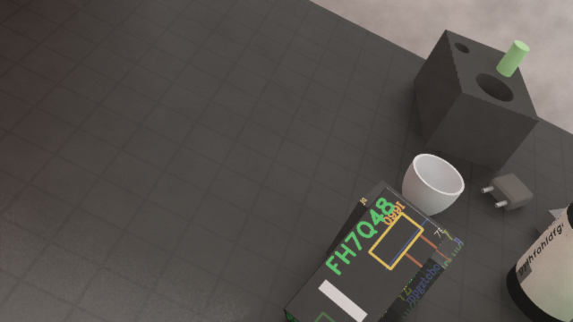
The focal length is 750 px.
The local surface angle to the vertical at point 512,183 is 90°.
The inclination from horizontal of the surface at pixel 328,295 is 38°.
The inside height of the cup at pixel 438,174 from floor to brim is 3 centimeters.
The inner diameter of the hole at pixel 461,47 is 2 centimeters.
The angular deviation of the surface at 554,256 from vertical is 0°.
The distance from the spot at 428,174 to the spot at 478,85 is 11 centimeters.
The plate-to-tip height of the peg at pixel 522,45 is 3 centimeters.
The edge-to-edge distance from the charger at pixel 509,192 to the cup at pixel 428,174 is 5 centimeters.
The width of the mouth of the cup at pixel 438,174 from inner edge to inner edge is 5 centimeters.
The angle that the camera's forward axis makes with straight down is 53°.
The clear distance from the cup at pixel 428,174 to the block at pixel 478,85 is 6 centimeters.
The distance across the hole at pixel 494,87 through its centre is 4 centimeters.
